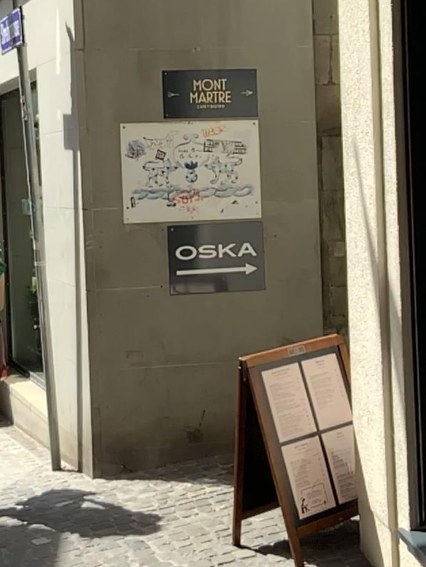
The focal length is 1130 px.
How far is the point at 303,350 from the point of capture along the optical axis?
4.87 m

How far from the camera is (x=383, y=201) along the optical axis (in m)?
4.03

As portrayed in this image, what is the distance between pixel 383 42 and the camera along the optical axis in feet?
13.0

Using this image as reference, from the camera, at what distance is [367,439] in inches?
168

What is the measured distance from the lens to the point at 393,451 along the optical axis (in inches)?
162
